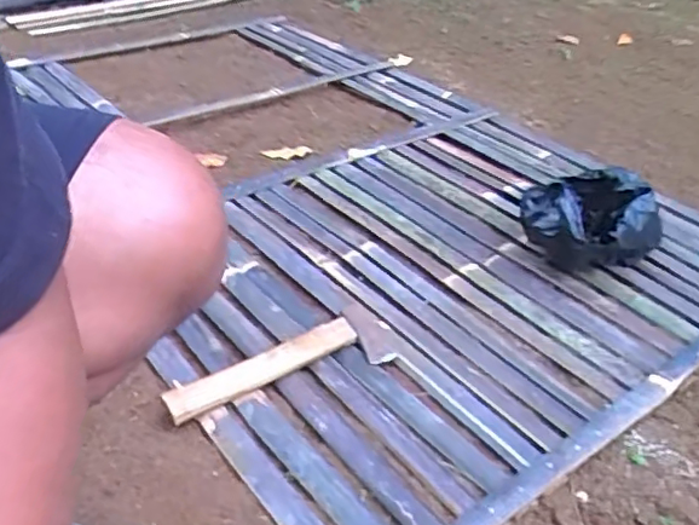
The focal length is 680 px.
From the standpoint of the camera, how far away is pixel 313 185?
1.164 metres

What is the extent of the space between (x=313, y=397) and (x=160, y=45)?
4.250 feet

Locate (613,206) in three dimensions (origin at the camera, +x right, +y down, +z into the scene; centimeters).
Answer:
(38.4, -8.2, 99.0)

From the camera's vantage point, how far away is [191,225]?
0.387m

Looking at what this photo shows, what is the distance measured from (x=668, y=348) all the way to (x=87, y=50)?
1.450m

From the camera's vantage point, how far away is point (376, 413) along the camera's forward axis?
746 millimetres

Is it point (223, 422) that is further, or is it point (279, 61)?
point (279, 61)

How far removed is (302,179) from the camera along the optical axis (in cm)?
117.5

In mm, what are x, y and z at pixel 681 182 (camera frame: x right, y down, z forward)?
(604, -146, 1240)

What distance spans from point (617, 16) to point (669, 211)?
133.3cm

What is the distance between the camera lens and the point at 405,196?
1153 mm

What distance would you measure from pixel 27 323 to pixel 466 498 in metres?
0.514

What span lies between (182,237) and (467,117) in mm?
1088

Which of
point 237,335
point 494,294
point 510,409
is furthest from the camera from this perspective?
point 494,294

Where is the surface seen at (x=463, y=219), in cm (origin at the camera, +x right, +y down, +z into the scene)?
(18.4, -6.9, 109.5)

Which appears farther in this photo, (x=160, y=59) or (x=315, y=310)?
(x=160, y=59)

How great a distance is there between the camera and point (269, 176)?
3.902 feet

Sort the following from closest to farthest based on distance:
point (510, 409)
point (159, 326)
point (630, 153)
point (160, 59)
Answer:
point (159, 326) → point (510, 409) → point (630, 153) → point (160, 59)

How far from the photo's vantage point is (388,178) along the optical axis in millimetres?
1208

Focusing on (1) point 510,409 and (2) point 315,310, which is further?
(2) point 315,310

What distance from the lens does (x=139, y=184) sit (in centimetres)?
36.5

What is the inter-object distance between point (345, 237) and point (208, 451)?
16.59 inches

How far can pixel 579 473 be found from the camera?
2.268 feet
